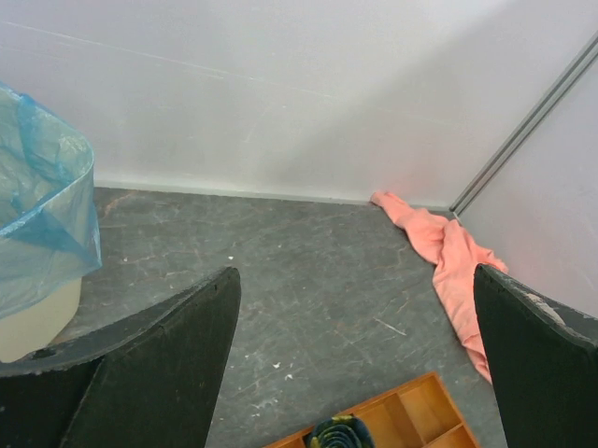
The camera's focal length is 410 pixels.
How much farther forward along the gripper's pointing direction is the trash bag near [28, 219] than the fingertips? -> ~120 millimeters
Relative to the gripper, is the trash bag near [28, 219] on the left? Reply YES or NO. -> YES
